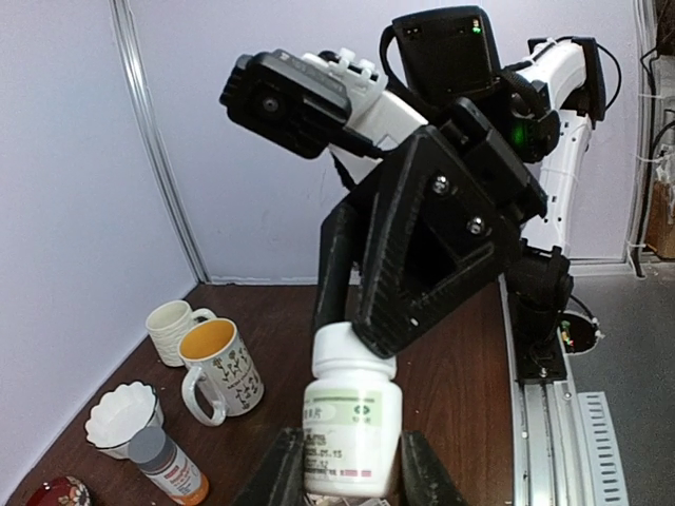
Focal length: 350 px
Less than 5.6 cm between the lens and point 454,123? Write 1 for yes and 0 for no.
0
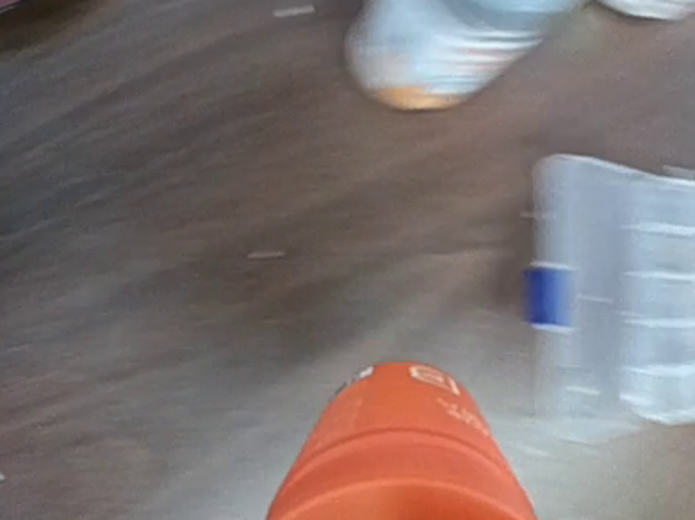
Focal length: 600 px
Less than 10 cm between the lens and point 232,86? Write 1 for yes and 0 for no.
0
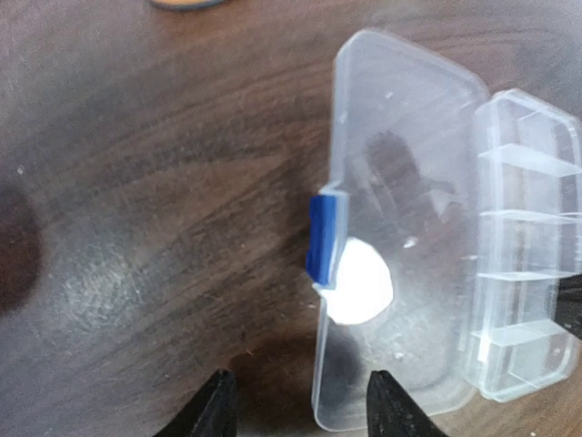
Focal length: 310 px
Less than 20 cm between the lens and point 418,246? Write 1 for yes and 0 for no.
1
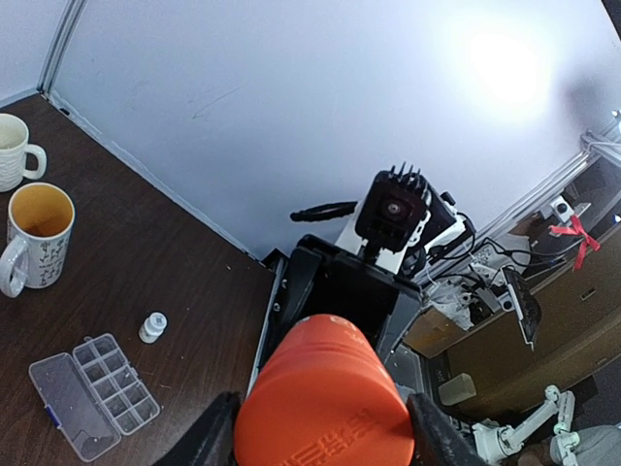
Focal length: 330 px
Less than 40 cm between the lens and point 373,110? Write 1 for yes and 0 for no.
0
